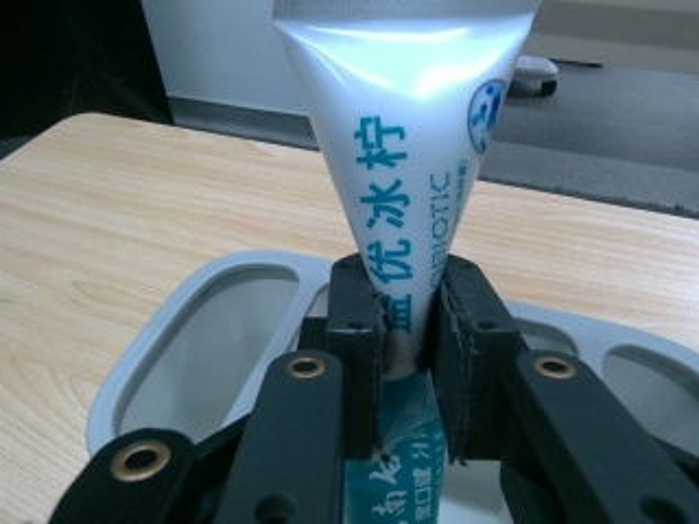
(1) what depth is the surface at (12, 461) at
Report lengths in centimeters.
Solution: Approximately 22.1 cm
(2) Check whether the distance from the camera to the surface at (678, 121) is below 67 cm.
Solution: No
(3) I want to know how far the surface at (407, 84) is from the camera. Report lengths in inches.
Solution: Approximately 2.7 in
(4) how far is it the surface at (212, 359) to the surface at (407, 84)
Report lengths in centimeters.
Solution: Approximately 11.1 cm
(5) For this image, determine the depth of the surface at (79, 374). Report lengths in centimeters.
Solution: Approximately 25.1 cm
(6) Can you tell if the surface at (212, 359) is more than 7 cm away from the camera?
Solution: Yes
